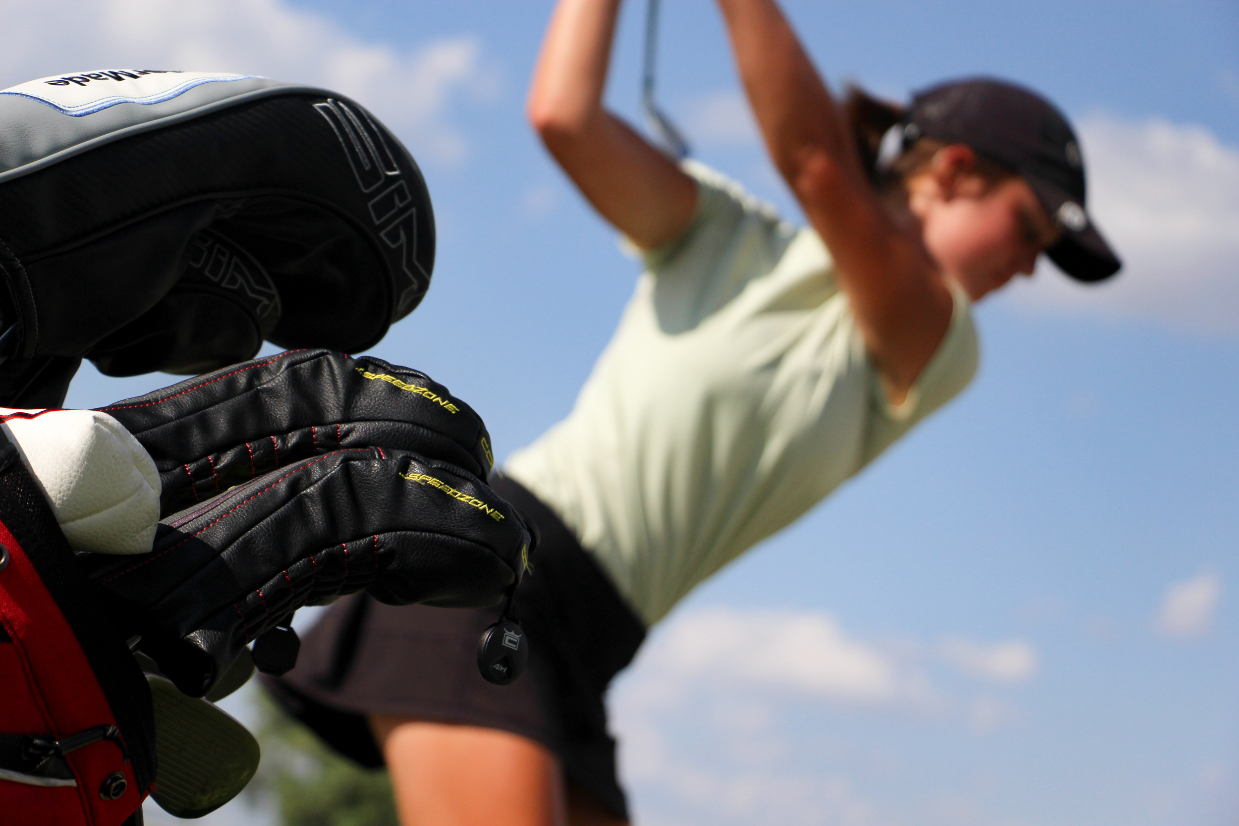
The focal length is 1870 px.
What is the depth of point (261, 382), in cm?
107.9
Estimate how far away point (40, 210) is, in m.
1.07
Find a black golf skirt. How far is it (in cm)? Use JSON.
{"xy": [452, 680], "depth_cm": 158.5}
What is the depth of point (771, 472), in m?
1.73
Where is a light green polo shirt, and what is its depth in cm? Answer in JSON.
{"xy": [724, 404], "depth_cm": 170.0}
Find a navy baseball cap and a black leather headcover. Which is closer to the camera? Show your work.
Navy baseball cap: pixel (1022, 152), depth ≈ 193.7 cm
Black leather headcover: pixel (313, 555), depth ≈ 105.0 cm
Depths: 105.0 < 193.7
Closer to the camera: black leather headcover
